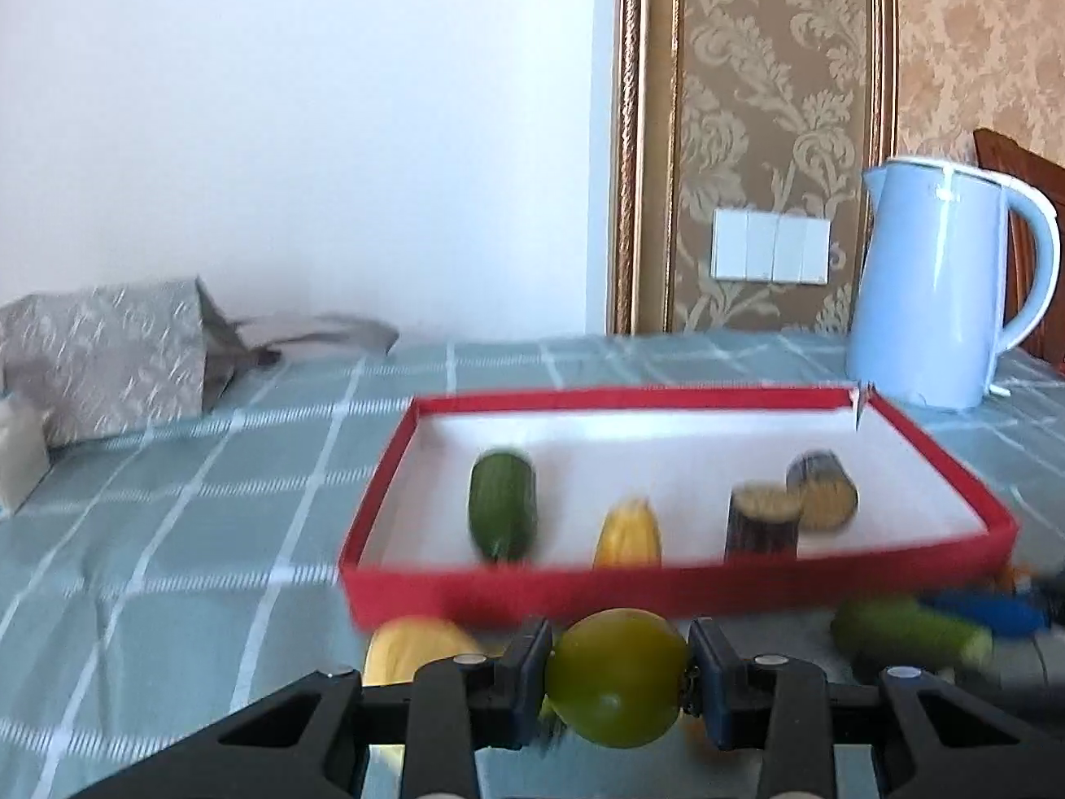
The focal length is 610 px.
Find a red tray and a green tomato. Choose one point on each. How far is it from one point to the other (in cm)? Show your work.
Red tray: at (668, 587), depth ~ 23.5 cm
Green tomato: at (617, 678), depth ~ 12.5 cm
Offset in the image plane ~ 1.9 cm
Depth offset = 23.5 - 12.5 = 11.0 cm
Distance = sqrt(offset in the image plane**2 + depth offset**2) = sqrt(1.9**2 + 11.0**2) = 11.2 cm
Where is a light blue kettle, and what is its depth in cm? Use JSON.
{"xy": [944, 285], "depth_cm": 47.9}
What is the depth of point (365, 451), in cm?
38.0
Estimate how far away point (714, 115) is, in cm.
63.5
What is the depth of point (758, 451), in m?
0.391
